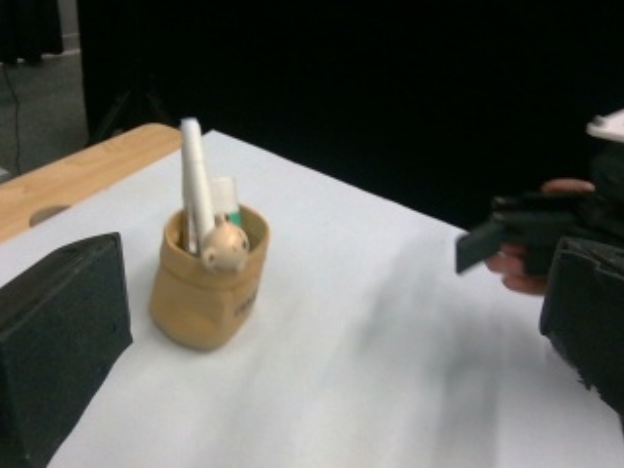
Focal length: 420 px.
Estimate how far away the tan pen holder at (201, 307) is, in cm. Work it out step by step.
Real size ≈ 6.7 cm
Edges: (161, 265), (258, 285)
Apparent size = √((258 − 161)² + (285 − 265)²) = 99 px
Distance = focal length × real size / apparent size = 420 × 6.7 / 99 = 28.4 cm
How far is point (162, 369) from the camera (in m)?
0.282
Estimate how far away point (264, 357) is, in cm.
30.6
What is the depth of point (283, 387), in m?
0.290
